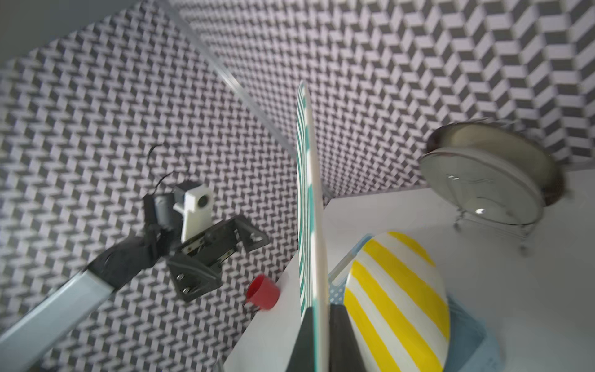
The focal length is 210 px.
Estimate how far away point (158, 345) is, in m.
0.622
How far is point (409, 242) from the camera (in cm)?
35.8
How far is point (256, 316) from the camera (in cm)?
70.5
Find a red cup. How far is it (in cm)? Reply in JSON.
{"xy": [263, 292], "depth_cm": 66.8}
